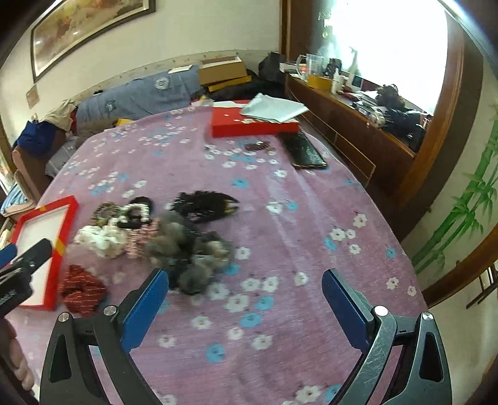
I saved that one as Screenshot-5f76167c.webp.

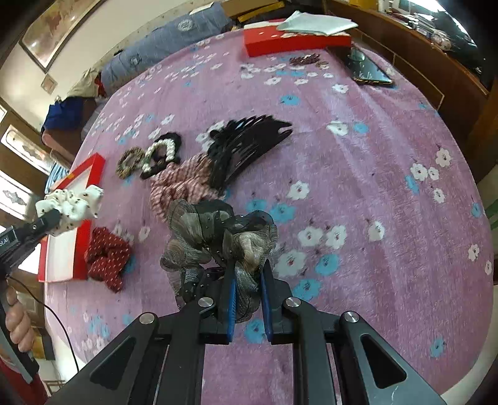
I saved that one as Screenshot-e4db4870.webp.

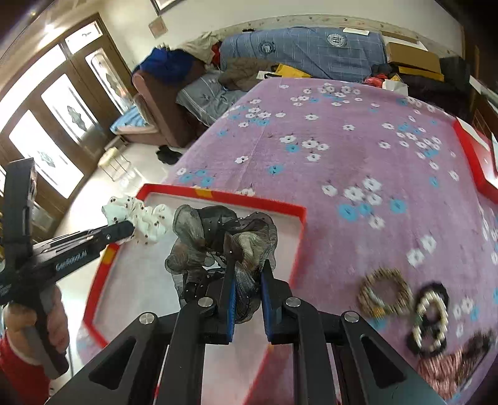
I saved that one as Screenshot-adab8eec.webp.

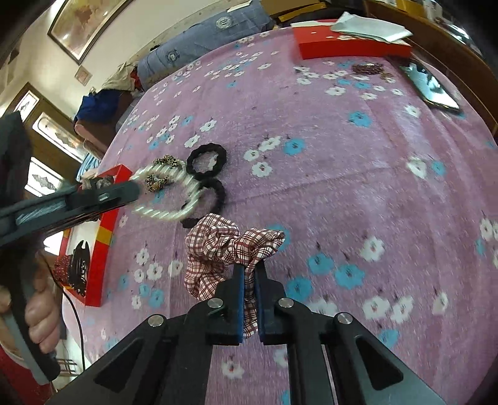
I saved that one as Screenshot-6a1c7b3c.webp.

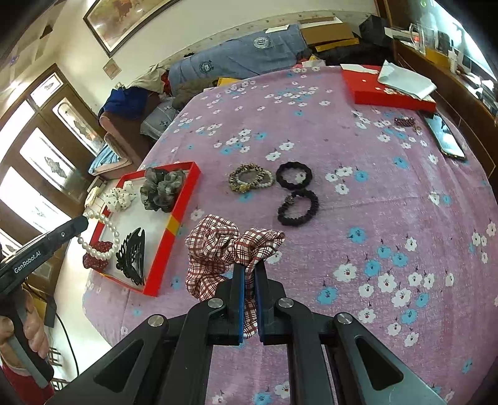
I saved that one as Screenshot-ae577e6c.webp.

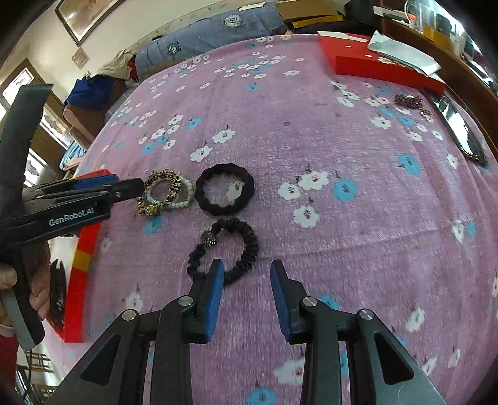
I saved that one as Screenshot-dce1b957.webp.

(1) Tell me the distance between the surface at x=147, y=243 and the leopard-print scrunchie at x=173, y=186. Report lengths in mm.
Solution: 64
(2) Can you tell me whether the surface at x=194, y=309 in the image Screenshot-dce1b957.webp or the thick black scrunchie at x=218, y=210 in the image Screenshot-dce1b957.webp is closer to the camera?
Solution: surface at x=194, y=309 in the image Screenshot-dce1b957.webp
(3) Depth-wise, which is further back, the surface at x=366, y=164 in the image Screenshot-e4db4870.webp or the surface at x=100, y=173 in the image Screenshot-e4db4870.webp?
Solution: surface at x=100, y=173 in the image Screenshot-e4db4870.webp
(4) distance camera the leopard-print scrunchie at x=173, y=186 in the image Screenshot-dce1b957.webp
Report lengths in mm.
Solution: 186
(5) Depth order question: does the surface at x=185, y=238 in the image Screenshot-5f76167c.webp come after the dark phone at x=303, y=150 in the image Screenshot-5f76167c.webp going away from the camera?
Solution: Nope.
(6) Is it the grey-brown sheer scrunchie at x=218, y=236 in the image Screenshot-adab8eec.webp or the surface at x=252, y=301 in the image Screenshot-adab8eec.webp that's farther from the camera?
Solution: grey-brown sheer scrunchie at x=218, y=236 in the image Screenshot-adab8eec.webp
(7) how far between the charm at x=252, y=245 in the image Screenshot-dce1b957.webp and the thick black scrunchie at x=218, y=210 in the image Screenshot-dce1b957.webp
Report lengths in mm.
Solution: 46
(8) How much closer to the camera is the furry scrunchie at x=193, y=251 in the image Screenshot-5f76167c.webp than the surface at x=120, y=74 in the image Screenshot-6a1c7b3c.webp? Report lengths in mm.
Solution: 1052
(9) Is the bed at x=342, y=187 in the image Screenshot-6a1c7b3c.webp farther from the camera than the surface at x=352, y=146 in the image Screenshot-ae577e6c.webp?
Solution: Nope.
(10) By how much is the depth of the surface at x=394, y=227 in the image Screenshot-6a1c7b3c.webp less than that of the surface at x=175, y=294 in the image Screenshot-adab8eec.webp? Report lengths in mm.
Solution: 89
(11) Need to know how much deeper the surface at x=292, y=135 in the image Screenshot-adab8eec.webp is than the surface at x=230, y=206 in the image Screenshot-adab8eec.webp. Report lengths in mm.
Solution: 66
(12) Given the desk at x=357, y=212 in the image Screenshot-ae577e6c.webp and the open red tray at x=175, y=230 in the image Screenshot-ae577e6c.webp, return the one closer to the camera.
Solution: desk
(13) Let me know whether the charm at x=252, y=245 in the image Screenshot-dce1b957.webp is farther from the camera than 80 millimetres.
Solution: Yep.
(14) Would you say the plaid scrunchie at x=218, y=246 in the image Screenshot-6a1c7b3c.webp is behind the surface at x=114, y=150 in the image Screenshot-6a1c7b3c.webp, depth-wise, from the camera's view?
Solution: Nope.
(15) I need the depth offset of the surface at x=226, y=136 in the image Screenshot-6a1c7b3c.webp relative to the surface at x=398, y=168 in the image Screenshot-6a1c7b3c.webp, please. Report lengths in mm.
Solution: 106
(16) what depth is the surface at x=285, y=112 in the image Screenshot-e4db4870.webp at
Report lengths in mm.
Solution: 220
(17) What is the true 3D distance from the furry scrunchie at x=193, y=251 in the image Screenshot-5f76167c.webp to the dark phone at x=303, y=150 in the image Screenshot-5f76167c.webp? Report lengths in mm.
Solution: 339
